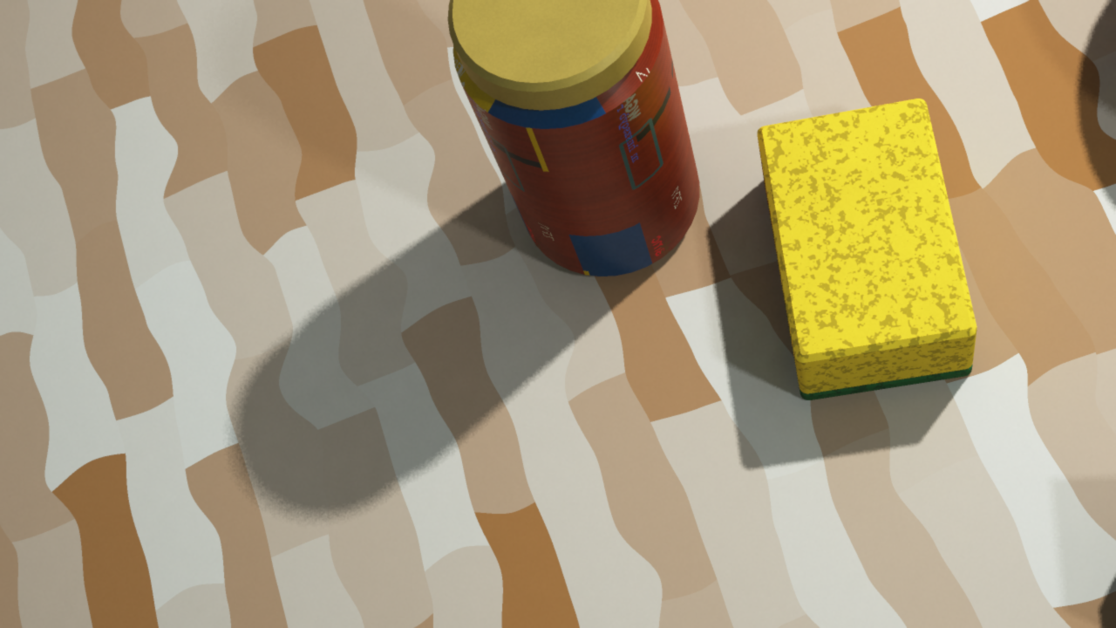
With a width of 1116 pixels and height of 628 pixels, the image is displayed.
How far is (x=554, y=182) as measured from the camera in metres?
0.546

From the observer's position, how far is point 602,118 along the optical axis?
512mm

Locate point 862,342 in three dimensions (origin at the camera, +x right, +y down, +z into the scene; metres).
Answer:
(0.103, 0.010, 0.546)

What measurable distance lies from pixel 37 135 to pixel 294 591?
0.801 ft

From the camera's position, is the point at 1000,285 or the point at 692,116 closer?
the point at 1000,285

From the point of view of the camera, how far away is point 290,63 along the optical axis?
68.7 cm

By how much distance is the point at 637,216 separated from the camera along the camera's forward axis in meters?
0.575

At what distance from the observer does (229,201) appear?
0.664 meters

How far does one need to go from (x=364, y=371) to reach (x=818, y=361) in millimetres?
178

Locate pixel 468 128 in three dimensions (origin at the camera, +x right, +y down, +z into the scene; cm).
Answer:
(-3.6, -7.6, 65.7)

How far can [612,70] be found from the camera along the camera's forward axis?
19.65 inches

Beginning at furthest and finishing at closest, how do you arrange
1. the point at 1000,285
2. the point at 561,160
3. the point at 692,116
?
the point at 692,116
the point at 1000,285
the point at 561,160

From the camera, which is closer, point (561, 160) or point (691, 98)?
point (561, 160)

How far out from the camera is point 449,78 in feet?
2.194

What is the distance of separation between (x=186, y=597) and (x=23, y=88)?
0.826 ft

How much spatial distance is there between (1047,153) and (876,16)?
9.0 centimetres

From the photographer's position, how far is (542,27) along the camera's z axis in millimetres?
504

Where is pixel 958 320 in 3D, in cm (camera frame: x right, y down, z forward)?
(13.5, 0.2, 54.3)

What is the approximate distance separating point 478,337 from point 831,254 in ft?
0.463

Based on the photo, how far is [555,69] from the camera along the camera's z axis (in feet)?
1.630

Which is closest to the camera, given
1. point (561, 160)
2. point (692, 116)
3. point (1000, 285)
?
point (561, 160)

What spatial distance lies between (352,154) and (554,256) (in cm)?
10.7
